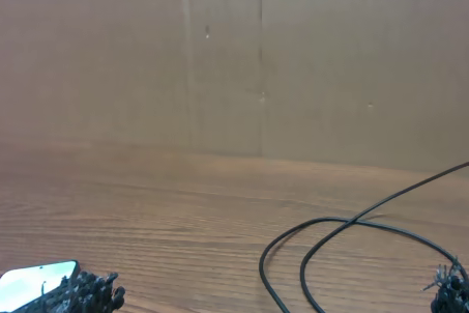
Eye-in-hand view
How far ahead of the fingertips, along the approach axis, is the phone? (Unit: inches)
about 7.4in
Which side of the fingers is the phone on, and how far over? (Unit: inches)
left: 10.3in
